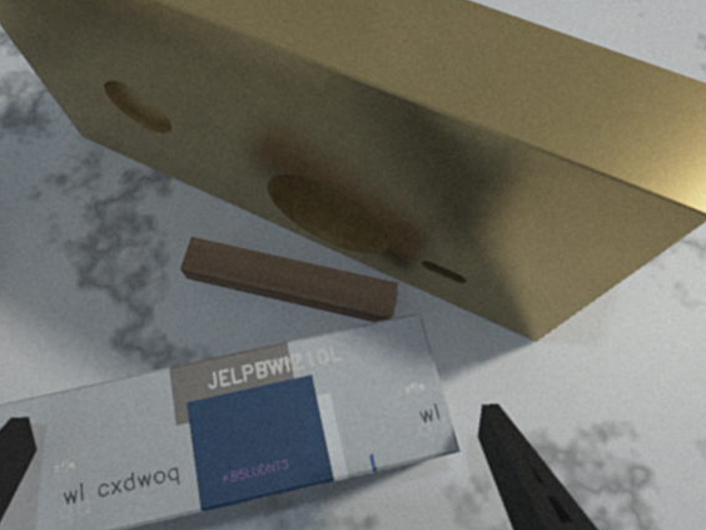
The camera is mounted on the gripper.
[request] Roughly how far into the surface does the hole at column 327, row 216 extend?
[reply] 13 millimeters.
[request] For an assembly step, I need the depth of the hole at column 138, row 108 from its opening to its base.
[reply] 3 millimeters.
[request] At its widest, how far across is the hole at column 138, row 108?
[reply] 24 millimeters.
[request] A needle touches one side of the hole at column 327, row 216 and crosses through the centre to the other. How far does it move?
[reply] 44 millimeters.
